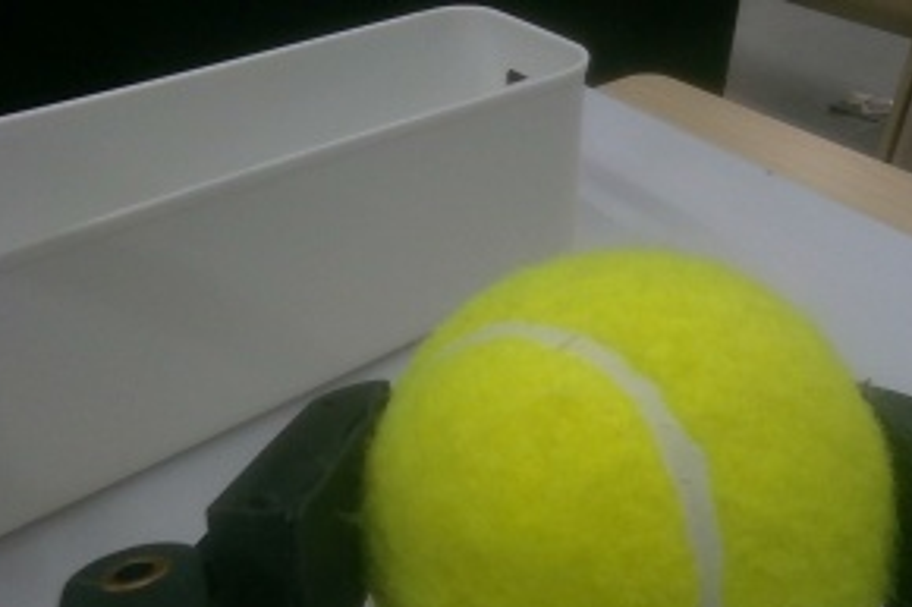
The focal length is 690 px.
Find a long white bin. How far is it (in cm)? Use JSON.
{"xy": [218, 228], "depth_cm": 20.1}
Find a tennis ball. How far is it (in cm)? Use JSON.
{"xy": [630, 498], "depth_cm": 6.6}
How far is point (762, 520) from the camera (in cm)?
6.8
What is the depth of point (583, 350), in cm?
7.1
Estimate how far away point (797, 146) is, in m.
0.458
